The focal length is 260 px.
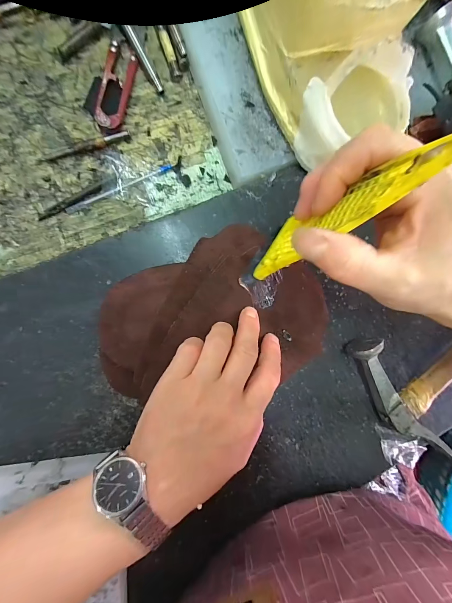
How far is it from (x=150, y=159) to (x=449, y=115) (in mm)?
261

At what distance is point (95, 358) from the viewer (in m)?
0.209

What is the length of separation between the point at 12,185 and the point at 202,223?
160 mm

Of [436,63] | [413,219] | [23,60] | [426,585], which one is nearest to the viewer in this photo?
[413,219]

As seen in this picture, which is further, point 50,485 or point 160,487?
point 50,485

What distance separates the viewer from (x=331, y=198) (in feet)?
0.432

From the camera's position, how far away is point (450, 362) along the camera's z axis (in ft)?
0.824

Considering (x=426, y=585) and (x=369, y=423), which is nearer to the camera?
(x=426, y=585)

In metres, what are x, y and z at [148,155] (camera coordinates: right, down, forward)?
(-0.071, -0.133, 0.241)

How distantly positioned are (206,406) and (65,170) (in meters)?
0.227

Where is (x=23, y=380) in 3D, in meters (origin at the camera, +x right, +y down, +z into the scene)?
(-0.155, 0.060, 0.202)

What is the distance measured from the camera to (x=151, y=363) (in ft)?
0.675

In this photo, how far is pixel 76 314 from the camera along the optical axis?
20.7cm

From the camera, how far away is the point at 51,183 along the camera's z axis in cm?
22.6

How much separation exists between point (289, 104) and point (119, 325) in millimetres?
222

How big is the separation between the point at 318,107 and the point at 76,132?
0.200 metres

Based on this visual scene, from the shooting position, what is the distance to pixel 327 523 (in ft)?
0.671

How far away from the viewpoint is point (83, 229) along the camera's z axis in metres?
0.232

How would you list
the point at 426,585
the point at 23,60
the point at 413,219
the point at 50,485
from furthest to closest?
the point at 23,60 > the point at 50,485 > the point at 426,585 > the point at 413,219

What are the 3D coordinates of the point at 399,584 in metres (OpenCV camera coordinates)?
(0.099, 0.162, 0.152)

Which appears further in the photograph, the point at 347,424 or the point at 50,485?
the point at 347,424

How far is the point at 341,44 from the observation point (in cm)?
19.5

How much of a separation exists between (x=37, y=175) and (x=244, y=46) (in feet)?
0.677
